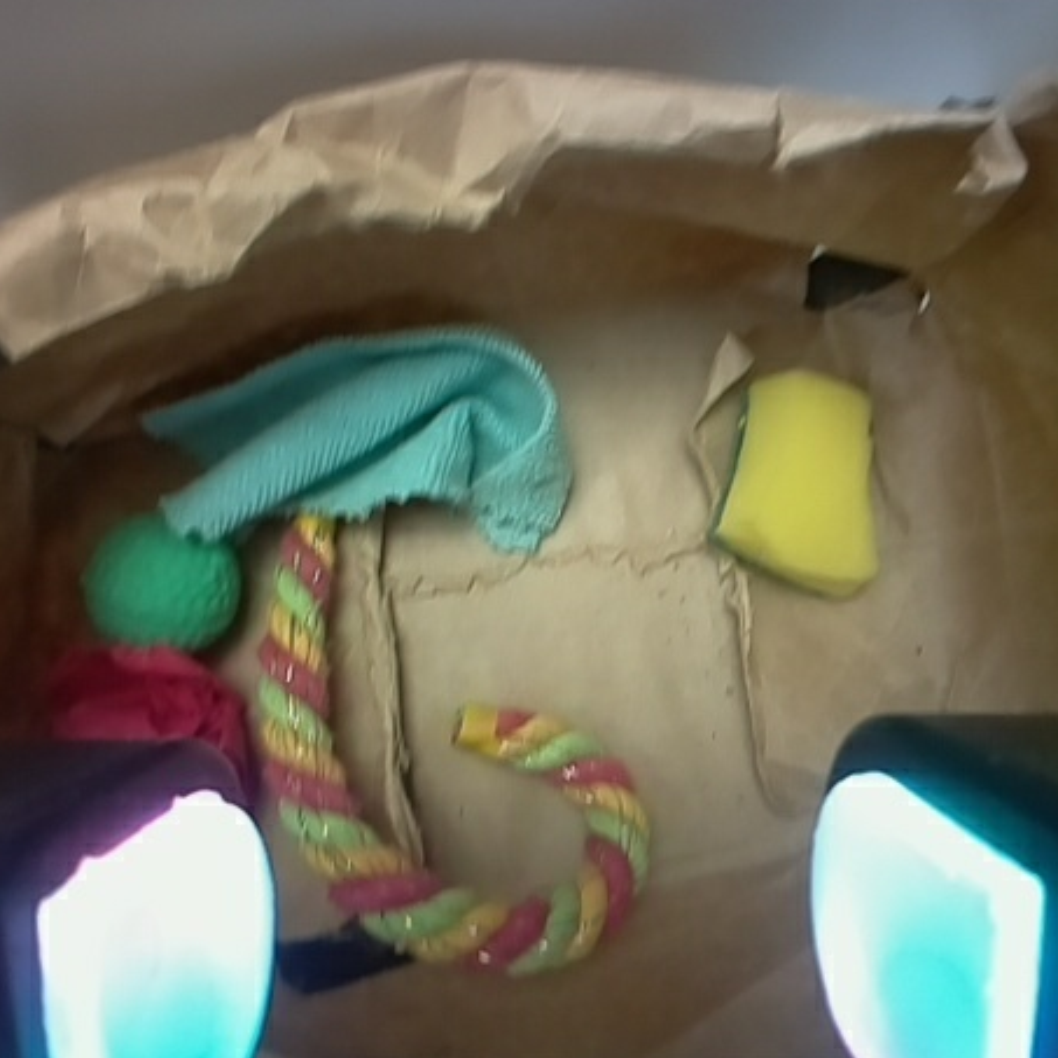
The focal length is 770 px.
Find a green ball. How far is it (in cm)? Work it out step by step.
Location: (164, 585)
Edge pixels: (92, 560), (234, 618)
Apparent span = sqrt((234 - 92)^2 + (618 - 560)^2) = 153 px
Physical span ≈ 4.0 cm
Distance from the camera = focal length * physical span / apparent span = 770 * 4.0 / 153 = 20.1 cm
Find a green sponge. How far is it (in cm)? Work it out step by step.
Location: (804, 479)
Edge pixels: (733, 461), (871, 497)
Apparent span = sqrt((871 - 733)^2 + (497 - 461)^2) = 143 px
Physical span ≈ 4.0 cm
Distance from the camera = focal length * physical span / apparent span = 770 * 4.0 / 143 = 21.5 cm
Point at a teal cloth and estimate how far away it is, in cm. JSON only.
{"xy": [393, 435], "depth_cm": 21.9}
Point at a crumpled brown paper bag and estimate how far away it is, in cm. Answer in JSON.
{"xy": [510, 143], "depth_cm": 14.3}
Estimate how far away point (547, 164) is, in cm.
14.5
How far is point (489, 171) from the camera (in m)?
0.146
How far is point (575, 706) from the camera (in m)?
0.234
